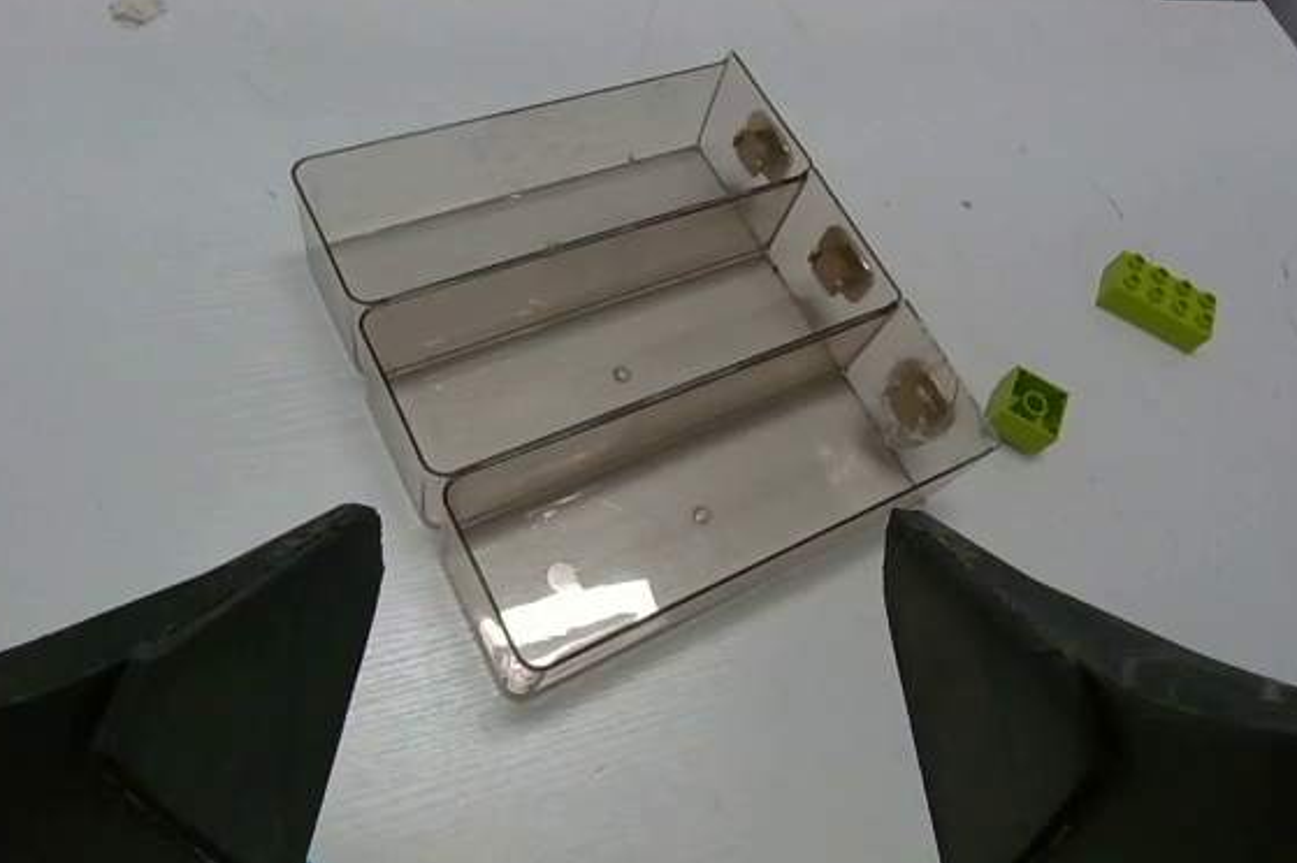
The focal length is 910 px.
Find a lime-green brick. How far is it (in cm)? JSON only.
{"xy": [1145, 291], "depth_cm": 52.6}
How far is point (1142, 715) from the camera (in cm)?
6.9
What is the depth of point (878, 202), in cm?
53.2
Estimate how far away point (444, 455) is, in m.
0.40
